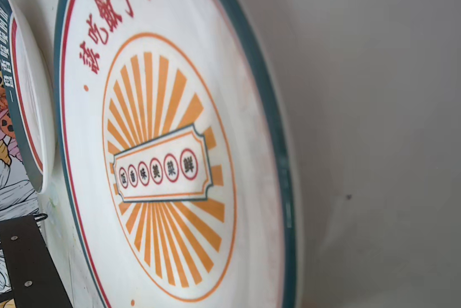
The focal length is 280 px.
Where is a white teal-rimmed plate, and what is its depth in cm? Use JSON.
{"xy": [15, 55], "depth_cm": 34.7}
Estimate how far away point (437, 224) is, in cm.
6.1
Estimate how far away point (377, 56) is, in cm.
6.2
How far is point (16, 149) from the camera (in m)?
0.497
